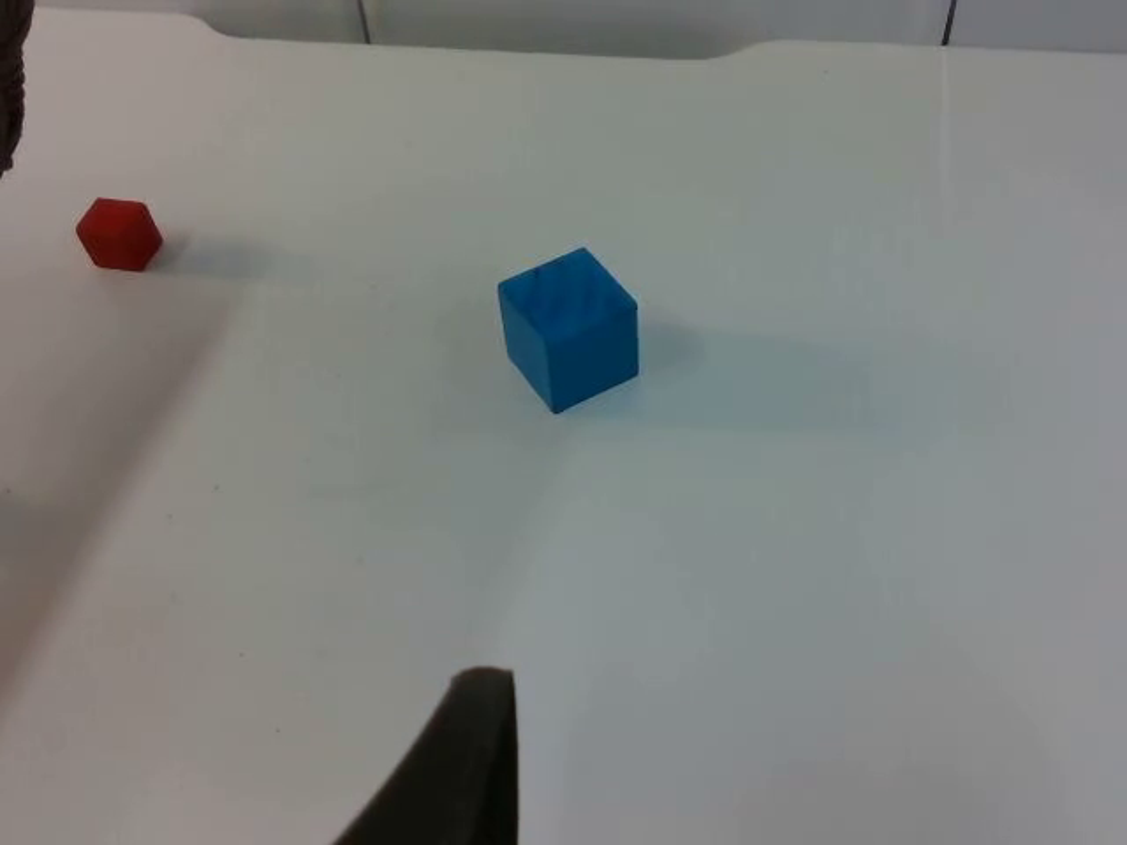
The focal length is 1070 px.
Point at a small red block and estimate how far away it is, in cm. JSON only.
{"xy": [118, 233], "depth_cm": 57.8}
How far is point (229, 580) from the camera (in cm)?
46.0
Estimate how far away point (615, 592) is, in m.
0.44
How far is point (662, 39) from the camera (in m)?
0.72
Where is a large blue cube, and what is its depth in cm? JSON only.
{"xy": [569, 317], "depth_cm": 48.2}
